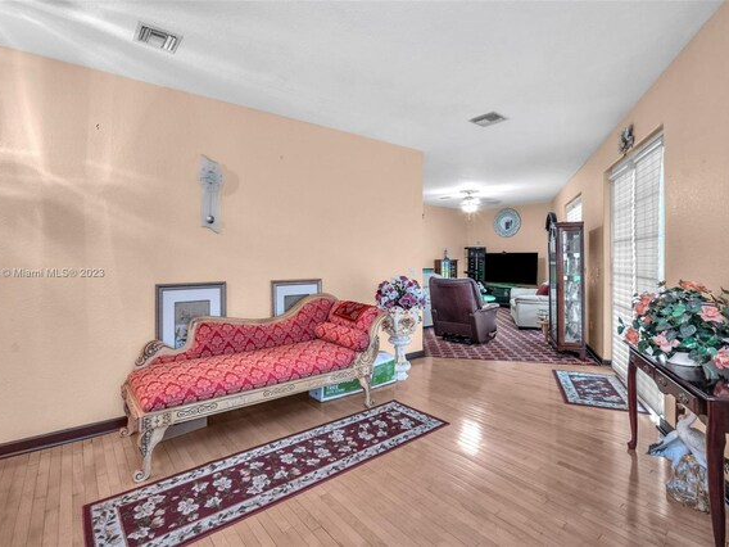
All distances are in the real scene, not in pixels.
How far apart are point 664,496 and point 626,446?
1.88 feet

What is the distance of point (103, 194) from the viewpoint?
282 cm

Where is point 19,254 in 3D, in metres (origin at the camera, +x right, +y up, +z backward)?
(-2.47, 0.13, -2.53)

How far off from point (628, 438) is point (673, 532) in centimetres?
106

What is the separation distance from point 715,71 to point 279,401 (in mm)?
4029

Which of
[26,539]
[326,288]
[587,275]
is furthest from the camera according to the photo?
[587,275]

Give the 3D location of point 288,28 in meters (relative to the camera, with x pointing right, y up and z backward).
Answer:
(-0.50, 1.58, -2.36)

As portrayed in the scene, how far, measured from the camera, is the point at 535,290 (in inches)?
340

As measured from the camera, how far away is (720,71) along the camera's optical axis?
7.23ft

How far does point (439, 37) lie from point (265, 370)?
269cm

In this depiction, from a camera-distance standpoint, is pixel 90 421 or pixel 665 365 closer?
pixel 665 365

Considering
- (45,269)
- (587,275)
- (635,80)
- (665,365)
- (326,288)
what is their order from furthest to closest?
1. (587,275)
2. (326,288)
3. (635,80)
4. (45,269)
5. (665,365)

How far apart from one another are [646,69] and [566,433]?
2877mm

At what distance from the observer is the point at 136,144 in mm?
2952

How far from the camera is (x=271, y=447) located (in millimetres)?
2656

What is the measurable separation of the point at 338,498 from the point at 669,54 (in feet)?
12.2

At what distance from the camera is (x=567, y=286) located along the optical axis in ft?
17.3

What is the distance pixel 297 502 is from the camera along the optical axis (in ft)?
6.76

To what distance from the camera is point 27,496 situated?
2.06m

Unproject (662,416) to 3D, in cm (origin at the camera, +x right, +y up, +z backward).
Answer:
(239, -115, -305)

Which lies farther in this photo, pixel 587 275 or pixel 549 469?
pixel 587 275

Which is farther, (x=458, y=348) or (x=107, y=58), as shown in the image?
(x=458, y=348)

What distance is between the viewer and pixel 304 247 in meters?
3.95
